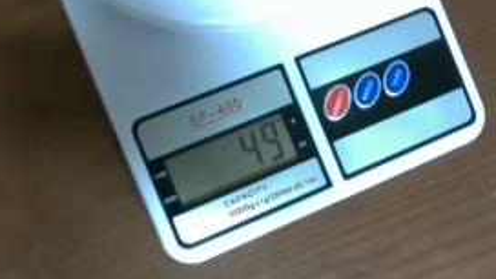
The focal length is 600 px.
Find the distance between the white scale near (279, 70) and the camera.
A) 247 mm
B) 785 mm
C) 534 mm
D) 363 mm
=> A
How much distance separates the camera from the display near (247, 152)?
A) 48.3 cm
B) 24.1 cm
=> B
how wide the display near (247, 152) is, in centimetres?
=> 2.0 cm
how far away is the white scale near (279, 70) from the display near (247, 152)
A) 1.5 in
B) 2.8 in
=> A
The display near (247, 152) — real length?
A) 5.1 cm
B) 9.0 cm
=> A
